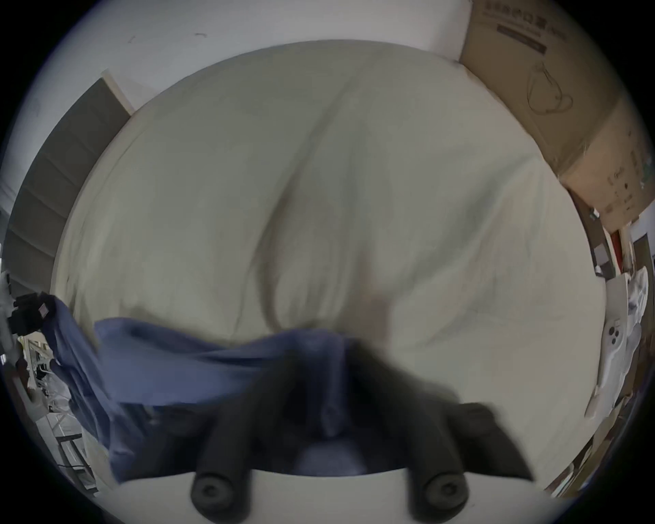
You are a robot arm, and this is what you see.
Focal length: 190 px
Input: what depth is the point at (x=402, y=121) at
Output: approx. 15.7 centimeters
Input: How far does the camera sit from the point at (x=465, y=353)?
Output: approx. 9.7 centimeters
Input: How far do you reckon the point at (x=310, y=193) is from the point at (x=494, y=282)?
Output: approx. 15.1 centimeters
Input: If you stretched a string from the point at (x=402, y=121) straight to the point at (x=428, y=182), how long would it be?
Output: approx. 8.6 centimeters
